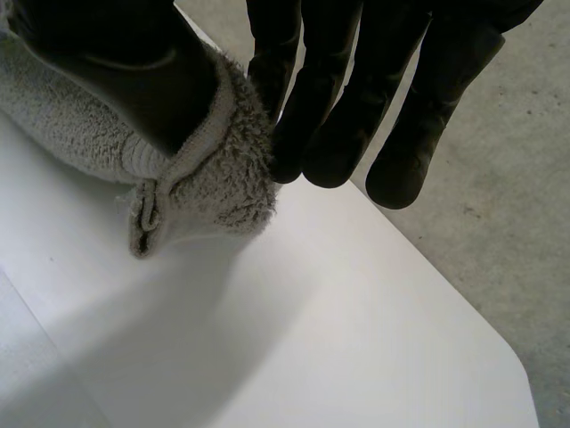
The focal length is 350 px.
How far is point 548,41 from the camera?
0.476m

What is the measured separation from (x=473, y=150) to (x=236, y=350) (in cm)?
48.9

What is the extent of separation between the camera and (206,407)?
0.657 feet

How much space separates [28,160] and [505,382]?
1.940 feet

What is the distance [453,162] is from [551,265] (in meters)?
0.212

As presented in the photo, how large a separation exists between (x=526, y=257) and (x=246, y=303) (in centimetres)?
49.0

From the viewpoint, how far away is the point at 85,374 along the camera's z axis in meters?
0.176

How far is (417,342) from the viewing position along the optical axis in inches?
15.36

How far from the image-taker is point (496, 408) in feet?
1.329

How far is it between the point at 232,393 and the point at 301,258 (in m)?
0.168

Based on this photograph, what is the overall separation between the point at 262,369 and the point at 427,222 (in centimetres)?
45.5

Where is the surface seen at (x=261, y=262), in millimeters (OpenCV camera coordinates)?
(-19, 47, 321)

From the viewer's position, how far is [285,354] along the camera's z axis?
26.3cm

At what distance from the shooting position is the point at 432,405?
33.0 cm

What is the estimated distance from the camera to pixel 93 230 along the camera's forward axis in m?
0.236

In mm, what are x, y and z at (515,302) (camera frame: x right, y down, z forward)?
(379, 149, 564)

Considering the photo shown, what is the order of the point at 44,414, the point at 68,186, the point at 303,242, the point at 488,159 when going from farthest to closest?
1. the point at 488,159
2. the point at 303,242
3. the point at 68,186
4. the point at 44,414

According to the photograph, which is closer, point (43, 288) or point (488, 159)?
point (43, 288)

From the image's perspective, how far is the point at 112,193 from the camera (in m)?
0.267

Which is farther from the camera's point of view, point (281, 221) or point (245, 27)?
point (245, 27)

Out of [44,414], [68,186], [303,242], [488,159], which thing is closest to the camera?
[44,414]

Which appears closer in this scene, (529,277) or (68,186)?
(68,186)

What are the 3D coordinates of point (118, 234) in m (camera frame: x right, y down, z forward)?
(-0.114, 0.016, 0.246)
